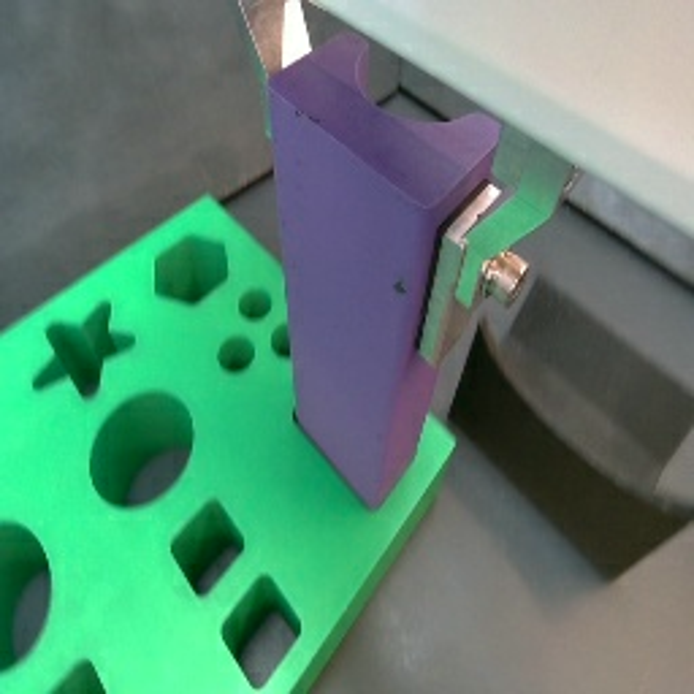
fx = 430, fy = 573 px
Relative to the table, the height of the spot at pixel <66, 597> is 2.0 inches.
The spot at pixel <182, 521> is 2.0 inches above the table.
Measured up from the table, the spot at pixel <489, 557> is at 0.0 inches.
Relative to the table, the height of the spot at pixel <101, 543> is 2.0 inches.
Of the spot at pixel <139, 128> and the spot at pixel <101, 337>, the spot at pixel <139, 128> is higher.
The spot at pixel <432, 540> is 0.0 inches above the table.
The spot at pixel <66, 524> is 2.0 inches above the table.
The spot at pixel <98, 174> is 2.0 inches above the table.
